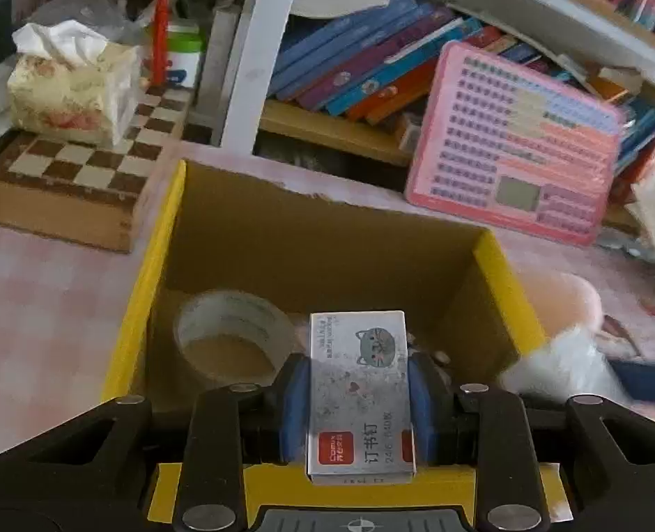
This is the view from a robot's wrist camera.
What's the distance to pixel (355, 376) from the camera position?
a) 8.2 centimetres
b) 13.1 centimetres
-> b
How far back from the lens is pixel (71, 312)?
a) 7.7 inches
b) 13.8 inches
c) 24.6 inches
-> b
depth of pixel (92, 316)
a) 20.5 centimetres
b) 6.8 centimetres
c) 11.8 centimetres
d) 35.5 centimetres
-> d
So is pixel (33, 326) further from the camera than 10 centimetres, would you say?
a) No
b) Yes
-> b
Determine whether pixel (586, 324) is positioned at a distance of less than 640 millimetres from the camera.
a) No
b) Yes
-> b
